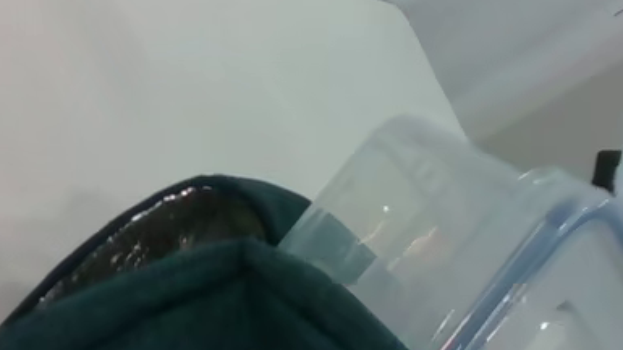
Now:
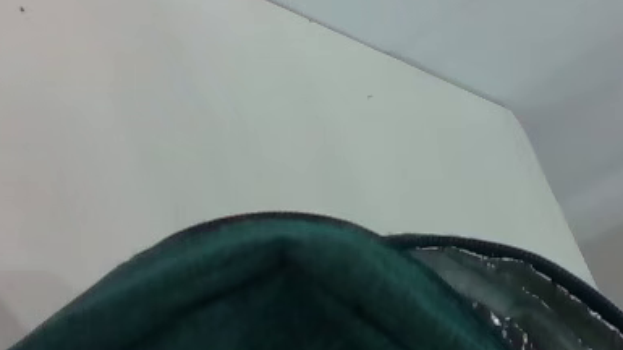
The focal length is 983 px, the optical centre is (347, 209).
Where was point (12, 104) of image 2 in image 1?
out of view
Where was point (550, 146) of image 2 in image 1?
[441, 40]
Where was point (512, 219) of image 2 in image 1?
[391, 120]
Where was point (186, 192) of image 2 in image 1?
[0, 119]
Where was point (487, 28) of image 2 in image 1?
out of view
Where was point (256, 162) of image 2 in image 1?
[87, 81]
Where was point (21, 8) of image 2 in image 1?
out of view
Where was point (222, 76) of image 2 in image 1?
out of view
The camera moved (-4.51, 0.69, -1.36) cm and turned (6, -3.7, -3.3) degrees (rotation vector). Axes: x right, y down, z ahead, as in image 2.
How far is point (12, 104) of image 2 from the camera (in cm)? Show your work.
Match in image 1: out of view, so can't triangulate
Depth by eye ≈ 37.1 cm
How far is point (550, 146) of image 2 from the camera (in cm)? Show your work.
Match in image 1: (441, 40)
Lens distortion: small
Corrected for the turn = (441, 40) rotated by (-6, 3.7, 3.3) degrees = (511, 151)
Shift in x = 511 - 550 = -39 px
Pixels from centre = 511 - 347 = 164 px
Depth = (focal length × move right - pixels from centre × move ahead) / shift = (983 × (-4.51) - 164 × (-1.36)) / (-39) = (-4433.33 - (-223.04)) / (-39) = -4210.29 / (-39) = 108.0 cm
